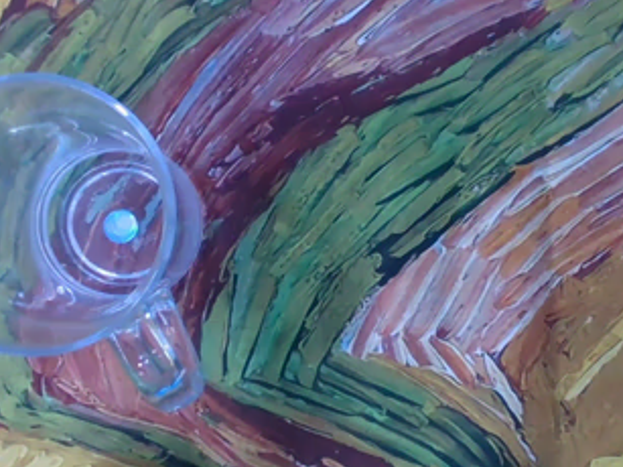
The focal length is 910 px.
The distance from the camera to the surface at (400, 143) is 41.9 cm.
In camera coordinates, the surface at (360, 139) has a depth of 41.9 cm.
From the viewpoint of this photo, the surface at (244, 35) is 42.2 cm away.
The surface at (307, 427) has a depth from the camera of 41.6 cm.
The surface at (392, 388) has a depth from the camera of 41.6 cm.
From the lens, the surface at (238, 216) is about 41.9 cm away.
